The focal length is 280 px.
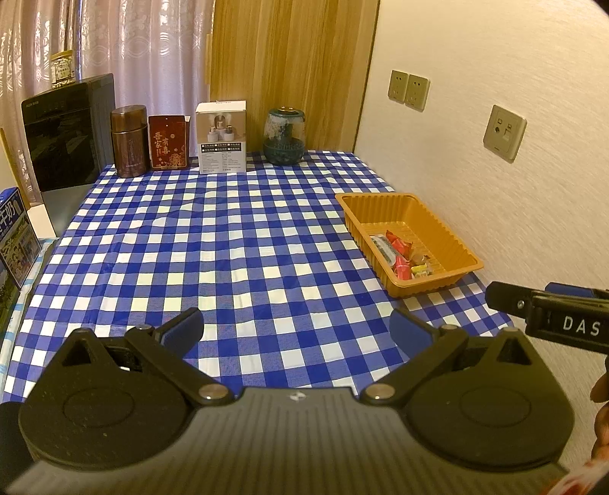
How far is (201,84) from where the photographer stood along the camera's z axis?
1387 millimetres

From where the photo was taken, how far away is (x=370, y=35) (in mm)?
726

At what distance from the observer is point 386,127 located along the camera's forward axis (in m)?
0.783

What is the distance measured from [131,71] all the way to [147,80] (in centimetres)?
12.2

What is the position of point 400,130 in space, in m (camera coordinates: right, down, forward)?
(0.295, -0.310, 0.720)

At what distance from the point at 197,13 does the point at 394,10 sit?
3.648ft

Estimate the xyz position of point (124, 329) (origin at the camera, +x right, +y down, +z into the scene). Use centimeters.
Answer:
(-24.9, 12.9, 34.4)

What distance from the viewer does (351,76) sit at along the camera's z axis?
0.812 meters

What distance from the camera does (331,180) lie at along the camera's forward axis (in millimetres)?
790

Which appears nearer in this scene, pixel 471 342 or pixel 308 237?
pixel 471 342

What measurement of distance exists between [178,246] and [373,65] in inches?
31.73

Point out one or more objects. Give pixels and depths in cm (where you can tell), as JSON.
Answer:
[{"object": "orange tray", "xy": [453, 244], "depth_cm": 50.8}, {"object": "brown canister", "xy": [129, 141], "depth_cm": 64.8}, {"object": "glass jar", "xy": [284, 136]}, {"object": "black appliance", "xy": [65, 133], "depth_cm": 69.7}, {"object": "red box", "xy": [168, 142], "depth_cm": 69.9}, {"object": "white box", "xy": [222, 136], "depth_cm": 69.9}]

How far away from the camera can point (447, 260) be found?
51.9 cm

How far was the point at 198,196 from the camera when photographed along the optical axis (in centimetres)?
65.7

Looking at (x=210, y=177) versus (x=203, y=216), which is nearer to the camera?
(x=203, y=216)

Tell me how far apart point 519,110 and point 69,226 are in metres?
0.956

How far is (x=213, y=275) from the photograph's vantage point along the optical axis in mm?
462
